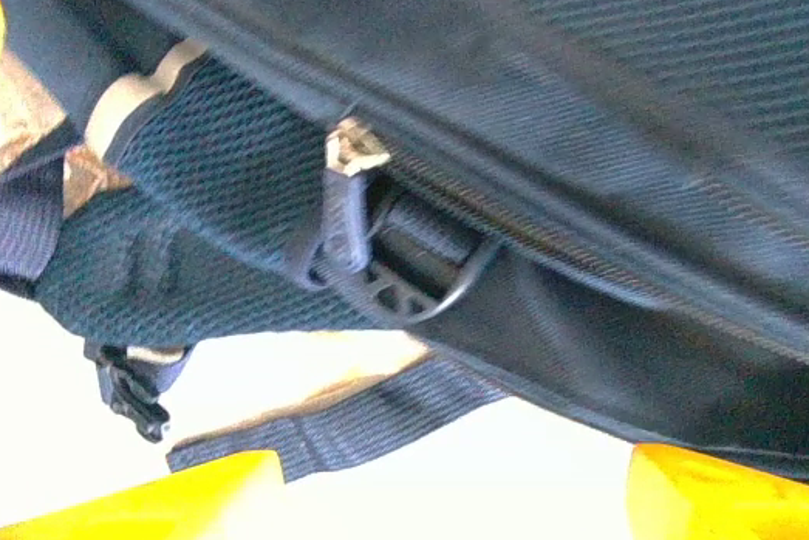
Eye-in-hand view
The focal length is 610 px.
Moving sideways, through which edge could the backpack seen at (596, 133) leave the frame only after the longer trip: right or left?
Answer: Left
Which side edge, left or right, could the backpack seen at (596, 133) reach only after the longer sideways trip?
Answer: Left
